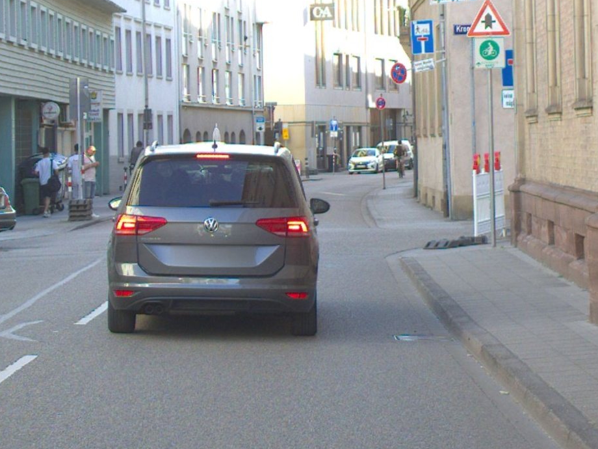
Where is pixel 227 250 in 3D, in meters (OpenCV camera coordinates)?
(-0.57, 0.21, 17.85)

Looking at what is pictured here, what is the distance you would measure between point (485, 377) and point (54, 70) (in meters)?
43.9

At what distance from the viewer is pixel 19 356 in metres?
16.5

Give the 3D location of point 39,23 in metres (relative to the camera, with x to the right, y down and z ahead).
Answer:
(-6.53, -5.04, 55.94)

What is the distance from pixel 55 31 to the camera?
193 feet

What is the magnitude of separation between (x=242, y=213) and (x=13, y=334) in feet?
7.16

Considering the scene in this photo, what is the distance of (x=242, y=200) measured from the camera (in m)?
17.9

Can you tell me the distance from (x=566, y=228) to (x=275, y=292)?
8789 mm

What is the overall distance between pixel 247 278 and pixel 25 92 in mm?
39096

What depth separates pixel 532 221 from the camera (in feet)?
98.0

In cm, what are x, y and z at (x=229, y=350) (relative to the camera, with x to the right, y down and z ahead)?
(-54, 97, 1729)

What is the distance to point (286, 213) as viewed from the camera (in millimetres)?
17874

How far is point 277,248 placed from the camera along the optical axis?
1790 centimetres

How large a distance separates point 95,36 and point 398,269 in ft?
133

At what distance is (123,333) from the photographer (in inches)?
739

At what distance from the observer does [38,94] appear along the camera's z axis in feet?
191

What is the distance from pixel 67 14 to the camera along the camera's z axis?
2405 inches
